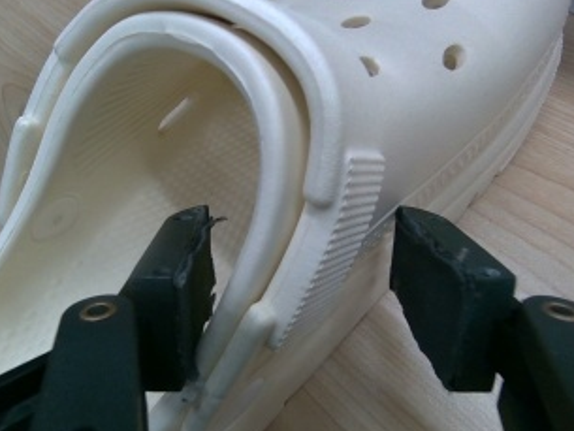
In the real scene, the surface at (332, 179) and the surface at (478, 253) are separated by 3.0 cm, point to point.
The Euclidean distance from the surface at (138, 191) to the folded heel strap near (287, 151) measures 10.9 cm.
Comparing how far the surface at (332, 179) and the surface at (138, 191) are from the camera, the farther is the surface at (138, 191).
From the lens, the folded heel strap near (287, 151) is about 7.3 cm away.
From the viewpoint of this photo, the surface at (31, 309) is 13.9 cm away.
The surface at (239, 369) sits 7.6 cm from the camera.
The surface at (206, 151) and the surface at (239, 369) sit about 12.1 cm from each other.
